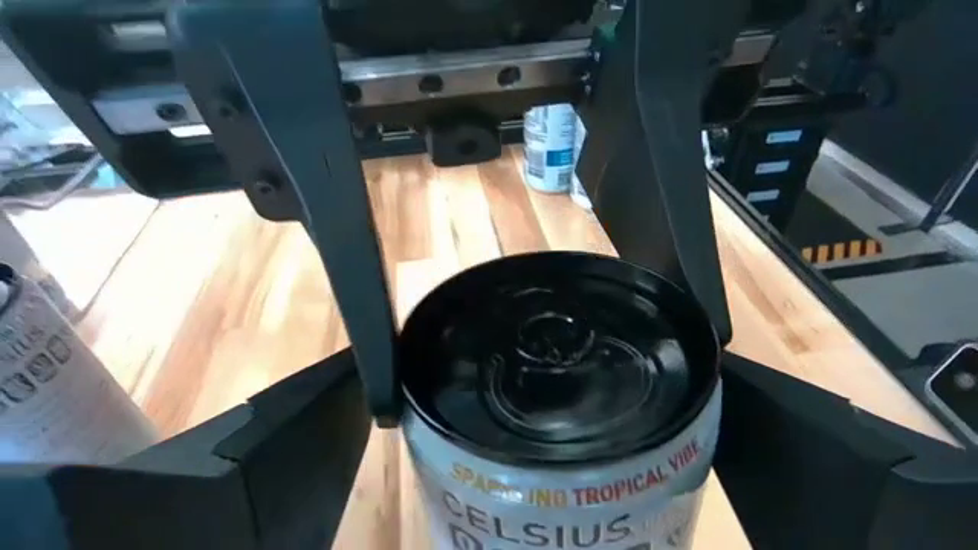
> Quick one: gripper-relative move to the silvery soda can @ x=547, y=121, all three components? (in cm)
right by 3.9, then up by 3.7, then forward by 38.3
